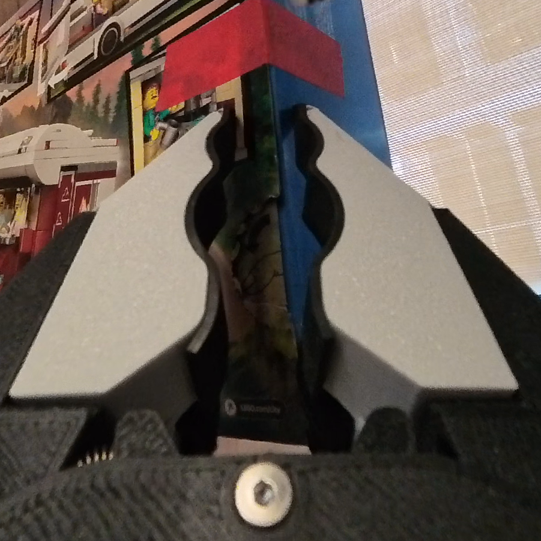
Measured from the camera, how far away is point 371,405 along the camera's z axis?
76 mm

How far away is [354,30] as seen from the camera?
0.18m

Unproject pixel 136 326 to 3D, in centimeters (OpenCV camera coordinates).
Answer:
(-2.0, 0.7, 7.6)

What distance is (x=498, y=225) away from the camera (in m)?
0.52

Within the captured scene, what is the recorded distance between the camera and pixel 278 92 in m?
0.14

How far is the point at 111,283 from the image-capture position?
82mm

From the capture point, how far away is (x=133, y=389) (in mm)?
71

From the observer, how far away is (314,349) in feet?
0.27

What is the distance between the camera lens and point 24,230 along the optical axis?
231 mm

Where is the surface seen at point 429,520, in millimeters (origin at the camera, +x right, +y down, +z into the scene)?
(16, 24, 55)

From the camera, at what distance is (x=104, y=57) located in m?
0.19
